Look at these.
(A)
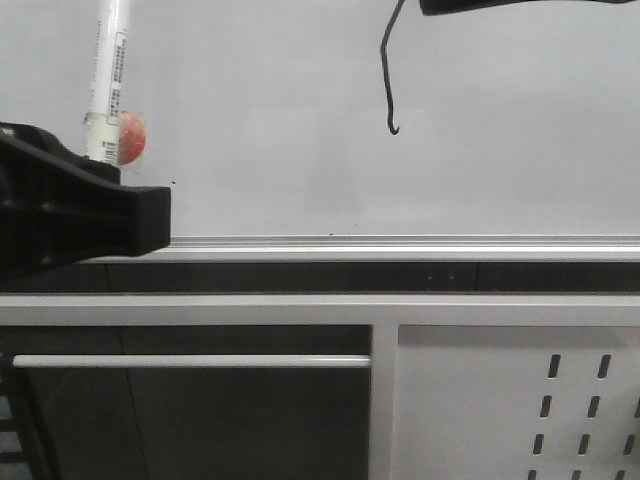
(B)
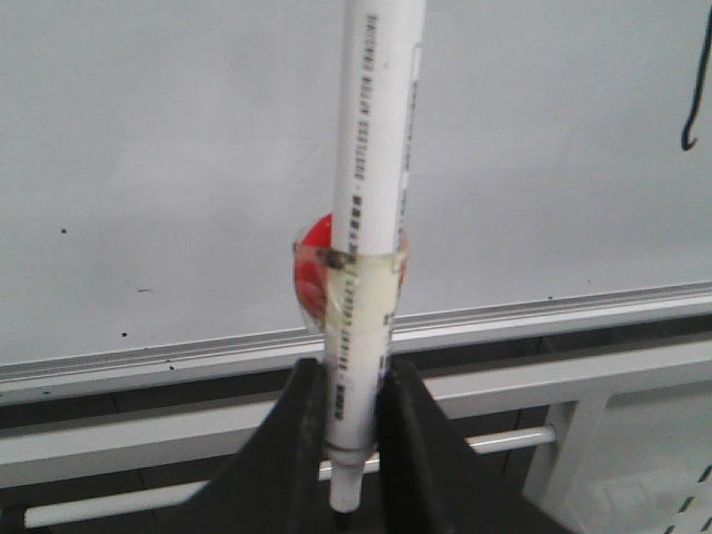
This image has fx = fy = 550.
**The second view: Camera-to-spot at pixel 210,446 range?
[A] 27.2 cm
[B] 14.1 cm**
[A]

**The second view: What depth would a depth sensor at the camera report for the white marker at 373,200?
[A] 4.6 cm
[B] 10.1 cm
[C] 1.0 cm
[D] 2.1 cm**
[B]

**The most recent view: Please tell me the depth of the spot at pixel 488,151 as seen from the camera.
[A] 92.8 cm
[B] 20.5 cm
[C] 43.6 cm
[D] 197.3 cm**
[B]

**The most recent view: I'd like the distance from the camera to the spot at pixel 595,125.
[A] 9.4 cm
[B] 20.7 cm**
[B]

